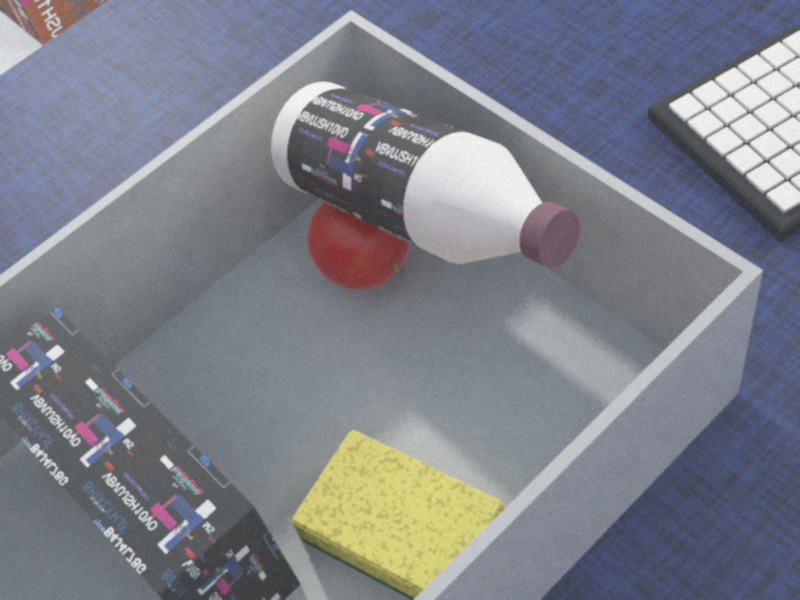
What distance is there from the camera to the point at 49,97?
881 mm

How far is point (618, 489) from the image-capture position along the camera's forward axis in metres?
0.600

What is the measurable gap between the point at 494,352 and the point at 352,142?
15.8 centimetres

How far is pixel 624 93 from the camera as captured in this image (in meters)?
0.803

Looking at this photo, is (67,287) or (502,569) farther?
(67,287)

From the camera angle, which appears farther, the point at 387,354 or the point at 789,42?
the point at 789,42

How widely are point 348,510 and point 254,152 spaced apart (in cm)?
22.9

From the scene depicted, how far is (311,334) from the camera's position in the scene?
2.370ft

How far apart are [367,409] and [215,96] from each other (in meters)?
0.297

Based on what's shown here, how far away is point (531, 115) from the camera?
804mm

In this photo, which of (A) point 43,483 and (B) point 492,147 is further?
(A) point 43,483

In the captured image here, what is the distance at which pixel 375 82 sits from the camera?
73.6 centimetres

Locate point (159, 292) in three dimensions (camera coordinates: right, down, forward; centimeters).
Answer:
(-14.9, -0.5, 72.1)

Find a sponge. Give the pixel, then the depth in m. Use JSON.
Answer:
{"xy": [391, 515], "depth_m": 0.619}

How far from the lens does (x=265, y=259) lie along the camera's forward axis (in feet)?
2.496

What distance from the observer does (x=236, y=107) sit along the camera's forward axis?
678mm

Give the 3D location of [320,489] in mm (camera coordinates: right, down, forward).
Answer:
(-43, 103, 633)

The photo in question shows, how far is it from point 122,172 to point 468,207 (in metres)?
0.342
